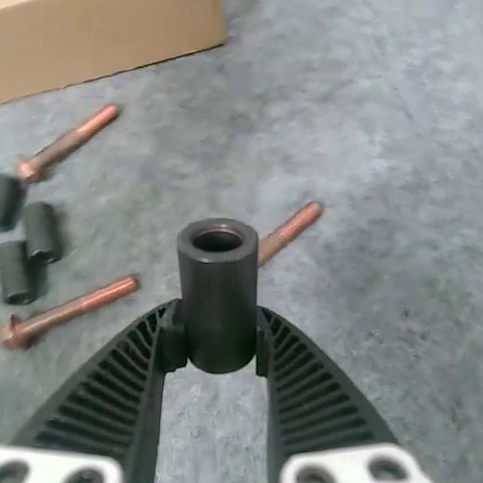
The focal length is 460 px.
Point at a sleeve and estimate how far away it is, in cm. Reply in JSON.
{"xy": [217, 277], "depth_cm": 10.7}
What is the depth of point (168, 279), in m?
0.248
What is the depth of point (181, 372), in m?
0.228
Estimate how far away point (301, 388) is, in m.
0.097
